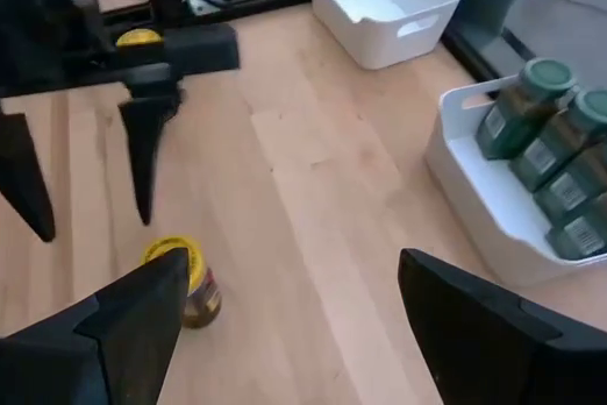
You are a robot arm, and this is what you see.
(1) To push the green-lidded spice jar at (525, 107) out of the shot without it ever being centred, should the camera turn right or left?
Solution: left
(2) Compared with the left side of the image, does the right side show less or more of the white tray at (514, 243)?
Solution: more
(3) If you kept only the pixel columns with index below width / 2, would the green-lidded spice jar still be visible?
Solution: no
